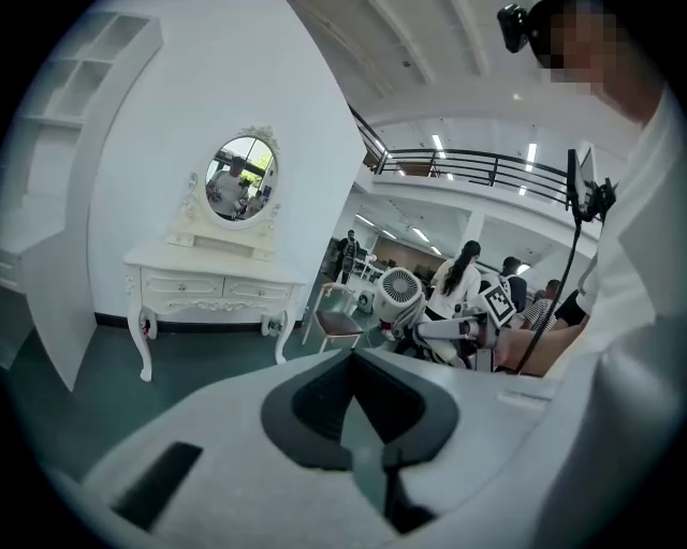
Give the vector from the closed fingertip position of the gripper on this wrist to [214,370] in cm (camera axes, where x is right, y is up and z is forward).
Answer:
(-91.2, -61.1, 71.1)

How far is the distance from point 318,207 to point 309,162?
15.75 inches

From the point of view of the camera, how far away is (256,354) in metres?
1.135

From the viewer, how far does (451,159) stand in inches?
111.48

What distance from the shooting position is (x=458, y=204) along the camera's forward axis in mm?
2671

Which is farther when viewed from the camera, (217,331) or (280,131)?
(217,331)

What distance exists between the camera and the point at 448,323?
0.221m

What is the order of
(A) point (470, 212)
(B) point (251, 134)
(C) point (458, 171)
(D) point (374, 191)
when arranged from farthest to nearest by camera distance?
(D) point (374, 191) → (C) point (458, 171) → (A) point (470, 212) → (B) point (251, 134)

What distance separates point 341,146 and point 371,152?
356.3 cm

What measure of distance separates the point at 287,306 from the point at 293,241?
0.609 m

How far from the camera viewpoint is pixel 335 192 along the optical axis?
1.484m

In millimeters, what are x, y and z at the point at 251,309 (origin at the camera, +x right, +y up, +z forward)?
(-572, -217, 882)

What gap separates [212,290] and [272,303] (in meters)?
0.365

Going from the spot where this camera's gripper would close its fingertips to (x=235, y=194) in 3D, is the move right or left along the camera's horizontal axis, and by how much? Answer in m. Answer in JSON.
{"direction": "left", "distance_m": 0.774}

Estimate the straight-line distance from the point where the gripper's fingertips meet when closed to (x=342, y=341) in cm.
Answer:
189.1

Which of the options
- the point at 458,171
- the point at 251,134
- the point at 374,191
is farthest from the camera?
the point at 374,191

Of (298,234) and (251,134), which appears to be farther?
(298,234)

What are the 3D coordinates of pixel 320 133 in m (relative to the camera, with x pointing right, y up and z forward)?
(-0.219, 1.168, 1.090)

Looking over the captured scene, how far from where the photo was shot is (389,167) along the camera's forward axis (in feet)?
13.691

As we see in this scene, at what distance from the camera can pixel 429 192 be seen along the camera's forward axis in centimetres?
315.1

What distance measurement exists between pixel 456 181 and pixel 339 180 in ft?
9.047

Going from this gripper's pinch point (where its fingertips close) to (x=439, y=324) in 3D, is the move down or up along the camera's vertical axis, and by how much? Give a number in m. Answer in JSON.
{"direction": "down", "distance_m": 0.026}

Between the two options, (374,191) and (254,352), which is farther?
(374,191)

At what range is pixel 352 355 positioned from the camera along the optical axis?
3.87 inches

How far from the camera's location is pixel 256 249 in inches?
41.26

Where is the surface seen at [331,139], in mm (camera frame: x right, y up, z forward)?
(-138, 1180, 1185)

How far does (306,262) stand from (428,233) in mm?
4857
